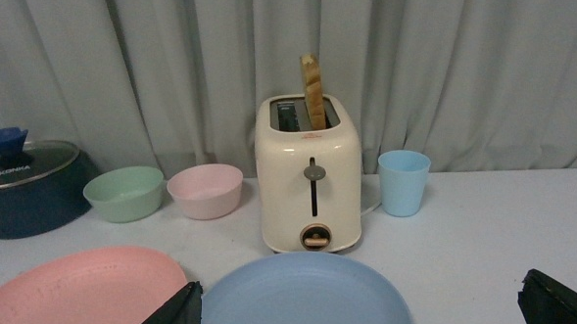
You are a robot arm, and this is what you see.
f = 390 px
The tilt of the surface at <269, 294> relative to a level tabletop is 5°.
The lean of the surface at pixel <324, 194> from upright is 2°.
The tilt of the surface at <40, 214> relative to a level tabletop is 87°.
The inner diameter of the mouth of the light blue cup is 7.3 cm.
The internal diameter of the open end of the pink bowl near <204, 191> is 11.4 cm.
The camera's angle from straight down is 66°.
